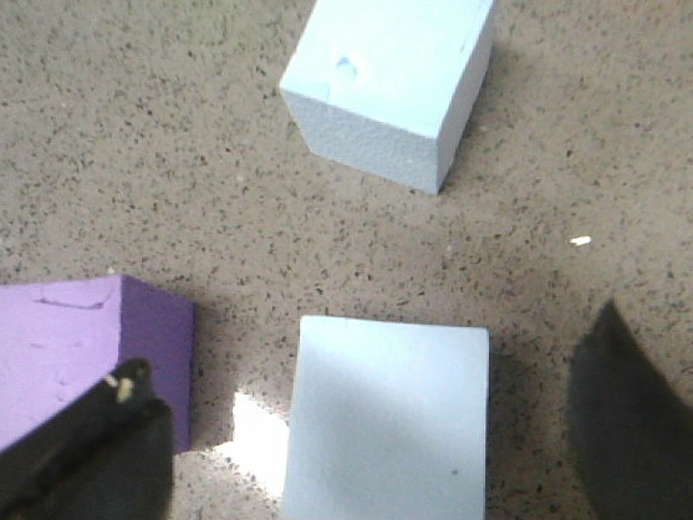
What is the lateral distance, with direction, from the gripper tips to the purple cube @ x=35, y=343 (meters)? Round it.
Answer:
0.11 m to the left
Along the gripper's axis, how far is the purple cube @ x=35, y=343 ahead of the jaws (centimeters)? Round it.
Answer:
Approximately 8 cm
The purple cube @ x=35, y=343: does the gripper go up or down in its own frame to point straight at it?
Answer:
Down
